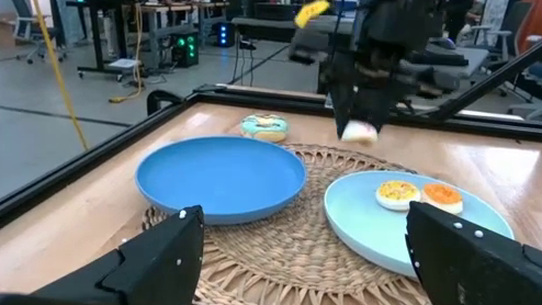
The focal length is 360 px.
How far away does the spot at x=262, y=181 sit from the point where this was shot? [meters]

0.441 meters.

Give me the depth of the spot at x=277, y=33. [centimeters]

115.1 centimeters.

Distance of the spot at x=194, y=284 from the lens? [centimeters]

9.6 centimeters.

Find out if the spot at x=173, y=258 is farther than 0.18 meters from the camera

Nope.

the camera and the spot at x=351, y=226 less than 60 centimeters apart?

Yep.

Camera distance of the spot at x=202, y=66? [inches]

174.3 inches.

